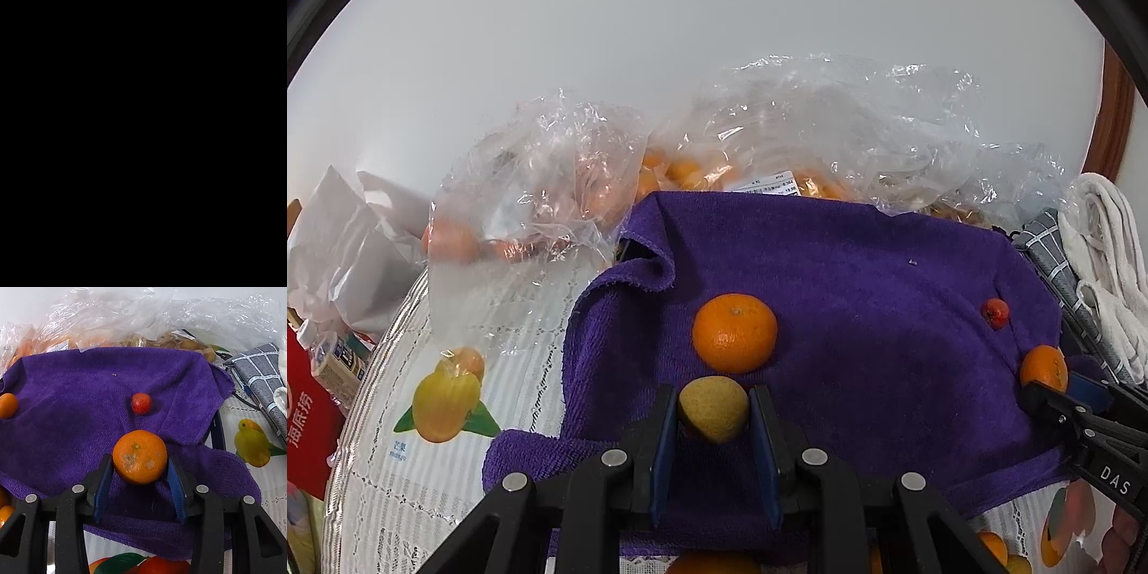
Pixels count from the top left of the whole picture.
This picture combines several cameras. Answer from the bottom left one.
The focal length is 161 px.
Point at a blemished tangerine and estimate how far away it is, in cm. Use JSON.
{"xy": [140, 456], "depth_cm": 10.2}
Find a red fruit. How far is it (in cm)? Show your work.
Location: (141, 403)
Edge pixels: (141, 392), (141, 415)
Span in pixels = 415 − 392 = 23 px
Actual span ≈ 2.2 cm
Distance = focal length × actual span / span in pixels = 161 × 2.2 / 23 = 15.4 cm
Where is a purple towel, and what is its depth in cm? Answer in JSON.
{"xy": [74, 386], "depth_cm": 20.9}
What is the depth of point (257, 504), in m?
0.06
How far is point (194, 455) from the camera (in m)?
0.13
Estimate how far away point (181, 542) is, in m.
0.07
